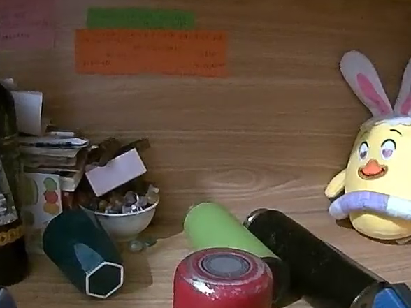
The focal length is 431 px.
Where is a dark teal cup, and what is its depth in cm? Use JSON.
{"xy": [84, 260], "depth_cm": 41.8}
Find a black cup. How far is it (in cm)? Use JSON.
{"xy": [319, 274], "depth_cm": 40.3}
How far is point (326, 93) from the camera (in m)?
0.640
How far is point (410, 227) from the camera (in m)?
0.532
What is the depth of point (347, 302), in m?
0.361
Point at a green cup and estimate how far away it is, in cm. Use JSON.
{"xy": [221, 232], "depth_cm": 47.3}
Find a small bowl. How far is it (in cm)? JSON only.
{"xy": [126, 211], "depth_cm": 53.2}
